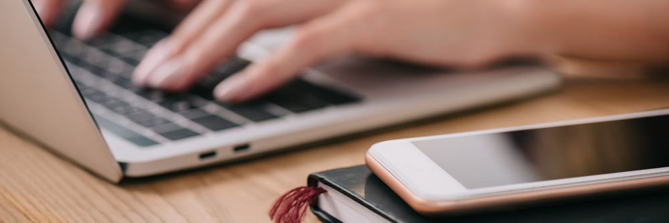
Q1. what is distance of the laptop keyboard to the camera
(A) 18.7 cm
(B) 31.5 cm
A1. (B) 31.5 cm

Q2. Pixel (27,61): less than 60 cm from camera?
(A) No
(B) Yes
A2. (B) Yes

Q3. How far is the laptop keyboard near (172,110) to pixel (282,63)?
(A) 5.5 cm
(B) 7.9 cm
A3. (A) 5.5 cm

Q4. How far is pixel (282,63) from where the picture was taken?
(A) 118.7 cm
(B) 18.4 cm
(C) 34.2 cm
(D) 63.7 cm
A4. (C) 34.2 cm

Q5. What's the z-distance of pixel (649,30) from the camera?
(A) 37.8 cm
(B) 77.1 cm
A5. (A) 37.8 cm

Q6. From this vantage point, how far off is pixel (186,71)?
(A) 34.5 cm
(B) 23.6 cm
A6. (A) 34.5 cm

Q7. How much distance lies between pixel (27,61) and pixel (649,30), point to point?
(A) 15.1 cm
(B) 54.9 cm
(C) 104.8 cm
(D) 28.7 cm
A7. (D) 28.7 cm

